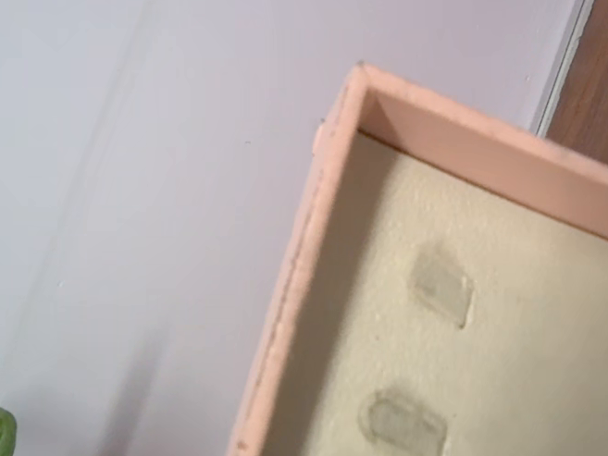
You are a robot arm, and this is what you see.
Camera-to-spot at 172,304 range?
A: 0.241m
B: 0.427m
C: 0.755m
B
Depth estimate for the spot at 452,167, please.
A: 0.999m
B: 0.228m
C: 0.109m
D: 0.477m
C
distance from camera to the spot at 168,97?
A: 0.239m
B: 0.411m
B
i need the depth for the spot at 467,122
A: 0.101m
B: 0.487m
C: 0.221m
A
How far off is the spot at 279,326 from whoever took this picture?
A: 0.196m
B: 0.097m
B
